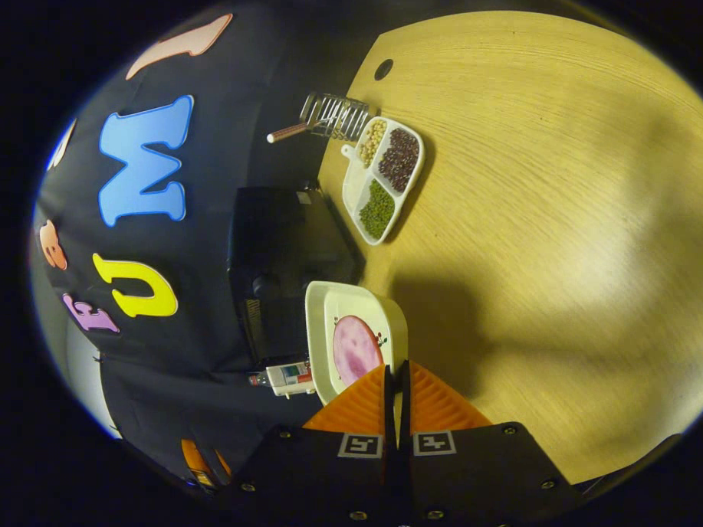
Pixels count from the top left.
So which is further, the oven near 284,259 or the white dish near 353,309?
oven

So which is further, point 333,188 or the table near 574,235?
point 333,188

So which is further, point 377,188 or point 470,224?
point 377,188

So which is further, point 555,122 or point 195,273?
point 195,273

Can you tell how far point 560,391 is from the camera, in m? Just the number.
0.101

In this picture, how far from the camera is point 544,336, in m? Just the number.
0.121

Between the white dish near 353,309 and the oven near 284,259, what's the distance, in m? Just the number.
0.150

